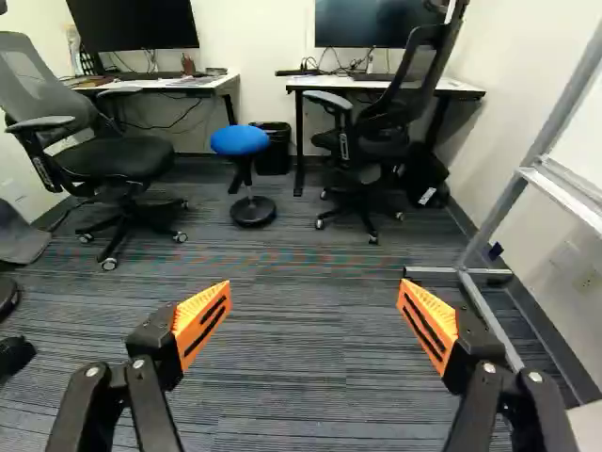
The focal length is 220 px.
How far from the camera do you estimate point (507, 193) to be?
83.1cm

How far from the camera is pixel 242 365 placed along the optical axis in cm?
90.4

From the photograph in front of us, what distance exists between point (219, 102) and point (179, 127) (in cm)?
48.2

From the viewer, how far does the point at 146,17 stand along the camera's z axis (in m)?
1.38

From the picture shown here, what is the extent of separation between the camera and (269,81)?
5.852ft

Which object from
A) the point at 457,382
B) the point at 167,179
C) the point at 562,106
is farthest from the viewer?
the point at 167,179

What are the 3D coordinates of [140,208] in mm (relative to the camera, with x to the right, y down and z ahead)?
(-1154, -190, 1524)

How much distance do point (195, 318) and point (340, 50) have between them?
2.09m

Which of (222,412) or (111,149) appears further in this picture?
(111,149)

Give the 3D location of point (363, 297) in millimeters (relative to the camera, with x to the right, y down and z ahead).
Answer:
(279, 311, 1148)

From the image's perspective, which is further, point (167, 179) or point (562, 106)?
point (167, 179)

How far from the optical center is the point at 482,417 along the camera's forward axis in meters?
0.08

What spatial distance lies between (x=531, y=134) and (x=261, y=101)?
5.945 ft

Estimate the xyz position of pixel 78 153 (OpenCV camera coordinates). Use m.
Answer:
(-1.116, -0.403, 1.058)

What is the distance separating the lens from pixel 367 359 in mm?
926

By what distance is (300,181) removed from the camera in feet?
6.33

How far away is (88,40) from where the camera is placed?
145.8 cm

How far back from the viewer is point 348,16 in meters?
1.38

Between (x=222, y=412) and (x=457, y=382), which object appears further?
(x=222, y=412)

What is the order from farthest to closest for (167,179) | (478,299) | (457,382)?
(167,179), (478,299), (457,382)

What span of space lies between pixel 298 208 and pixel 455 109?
54.20 inches

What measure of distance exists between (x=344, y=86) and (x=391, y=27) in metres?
0.52

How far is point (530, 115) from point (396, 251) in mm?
934
